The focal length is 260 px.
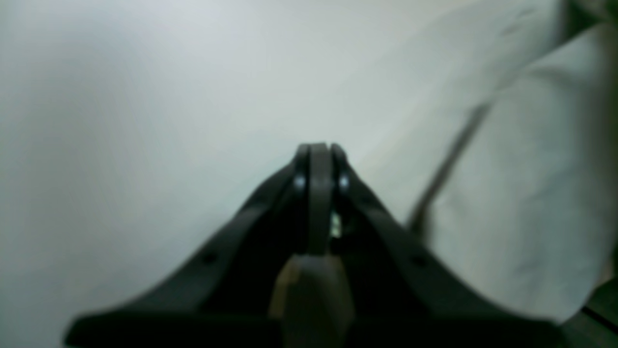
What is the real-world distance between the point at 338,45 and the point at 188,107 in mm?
62

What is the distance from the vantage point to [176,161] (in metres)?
0.10

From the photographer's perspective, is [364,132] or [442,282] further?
[364,132]

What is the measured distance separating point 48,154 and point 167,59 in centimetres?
5.2

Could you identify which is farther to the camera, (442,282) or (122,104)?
(122,104)

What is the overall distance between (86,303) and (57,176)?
0.178 feet

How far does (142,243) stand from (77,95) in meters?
0.06

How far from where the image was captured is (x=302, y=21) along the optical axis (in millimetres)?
97

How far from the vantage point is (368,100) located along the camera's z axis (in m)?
0.11

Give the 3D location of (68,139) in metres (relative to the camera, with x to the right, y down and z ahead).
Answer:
(-0.084, -0.013, 0.088)

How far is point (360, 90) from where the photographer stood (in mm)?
110

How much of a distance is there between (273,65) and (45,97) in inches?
2.97

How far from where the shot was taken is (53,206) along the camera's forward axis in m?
0.09

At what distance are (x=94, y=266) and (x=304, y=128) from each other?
99 mm

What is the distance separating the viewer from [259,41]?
0.10 metres

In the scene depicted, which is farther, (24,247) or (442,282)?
(24,247)

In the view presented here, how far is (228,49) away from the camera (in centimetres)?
9.4

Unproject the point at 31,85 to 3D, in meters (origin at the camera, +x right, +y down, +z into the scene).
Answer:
(-0.090, -0.029, 0.082)

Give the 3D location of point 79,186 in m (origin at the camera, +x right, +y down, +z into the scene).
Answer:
(-0.084, 0.003, 0.093)

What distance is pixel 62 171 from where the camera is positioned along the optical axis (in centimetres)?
9.0

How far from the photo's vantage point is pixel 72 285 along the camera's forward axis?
0.335ft
